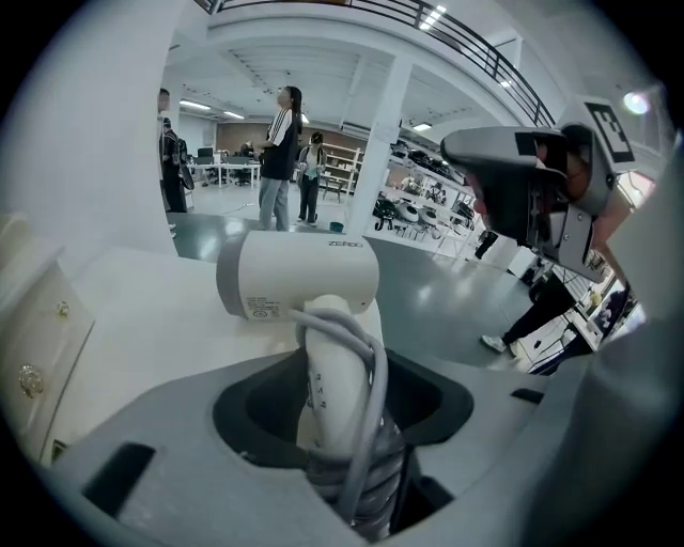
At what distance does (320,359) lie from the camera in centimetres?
8.0

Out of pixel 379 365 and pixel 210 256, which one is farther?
pixel 210 256

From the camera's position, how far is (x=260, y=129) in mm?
3953

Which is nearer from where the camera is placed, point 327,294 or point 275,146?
point 327,294

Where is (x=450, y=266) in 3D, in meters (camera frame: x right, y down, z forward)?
(1.805, -0.086, 2.393)

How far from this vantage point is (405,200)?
2.422 meters

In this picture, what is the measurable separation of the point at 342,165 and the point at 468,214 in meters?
4.613

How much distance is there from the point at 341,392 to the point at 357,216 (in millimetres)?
2245

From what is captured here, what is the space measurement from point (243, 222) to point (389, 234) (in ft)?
7.299

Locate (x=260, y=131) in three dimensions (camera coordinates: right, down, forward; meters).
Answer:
(-2.701, -4.628, 3.982)

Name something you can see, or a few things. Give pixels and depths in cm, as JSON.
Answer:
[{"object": "standing people", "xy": [279, 154], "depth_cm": 122.4}]

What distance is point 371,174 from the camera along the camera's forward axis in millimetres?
1812

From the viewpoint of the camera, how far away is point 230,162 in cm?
363.2

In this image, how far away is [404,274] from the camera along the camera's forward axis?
181.4 centimetres

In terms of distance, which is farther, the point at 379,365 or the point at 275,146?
the point at 275,146

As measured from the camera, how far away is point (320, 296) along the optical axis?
0.333ft

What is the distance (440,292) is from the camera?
1669 mm

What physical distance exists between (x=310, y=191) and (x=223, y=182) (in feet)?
13.568
